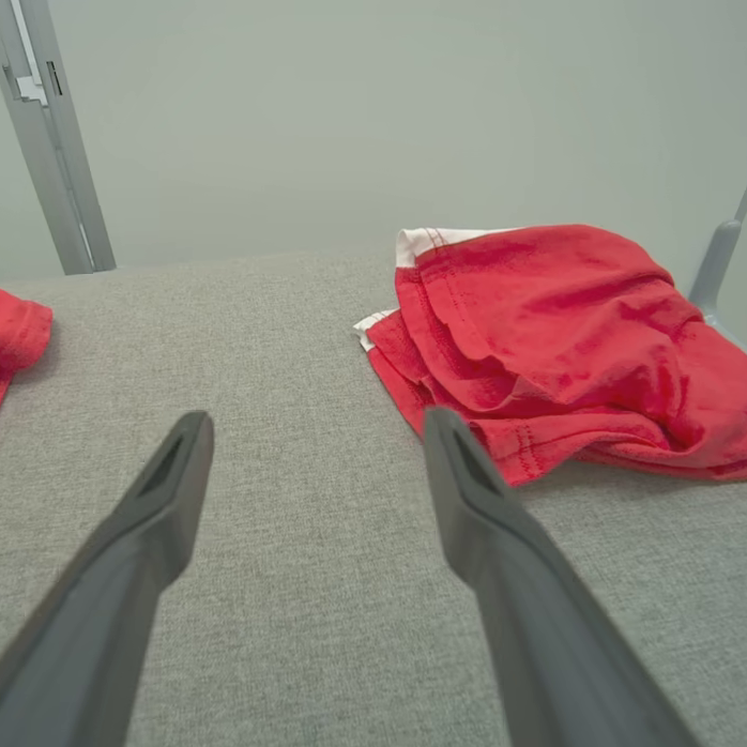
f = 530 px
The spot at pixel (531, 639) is 11.9 cm above the table.
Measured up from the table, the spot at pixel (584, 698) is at 12.1 cm.
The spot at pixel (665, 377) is 3.8 cm above the table.
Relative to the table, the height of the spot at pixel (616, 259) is 5.2 cm.
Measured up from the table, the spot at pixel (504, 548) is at 11.8 cm.
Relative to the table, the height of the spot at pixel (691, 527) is 0.0 cm.
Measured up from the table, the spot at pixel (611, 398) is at 3.2 cm.
